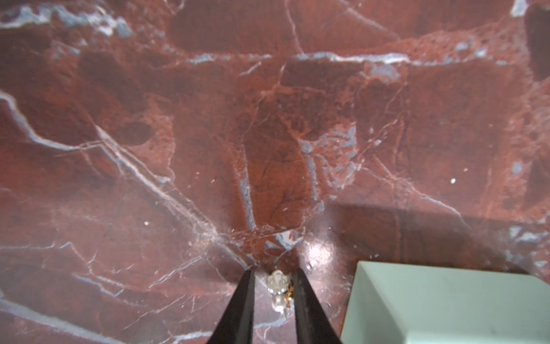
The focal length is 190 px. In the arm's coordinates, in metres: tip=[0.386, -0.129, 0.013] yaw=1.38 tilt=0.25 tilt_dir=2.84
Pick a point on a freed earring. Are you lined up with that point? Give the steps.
Freed earring: pixel (278, 285)
Going straight down, the gripper lands at: (274, 280)
Offset right in the image: about 0.001 m
Offset up in the image: about -0.002 m
Image right, in the arm's axes = (cos(yaw), sin(yaw)) = (cos(1.38), sin(1.38)) = (0.190, 0.982)
Image up, in the arm's axes = (-sin(yaw), cos(yaw)) = (-0.982, 0.190)
Move = offset right * image right + offset up * image up = 0.001 * (0.190, 0.982) + (-0.002) * (-0.982, 0.190) = (0.002, 0.001) m
Target = tip + move = (0.386, -0.129) + (0.002, 0.001) = (0.388, -0.128) m
Distance to move = sqrt(0.002^2 + 0.001^2) = 0.002 m
Lined up (within 0.02 m)? 0.002 < 0.02, so yes
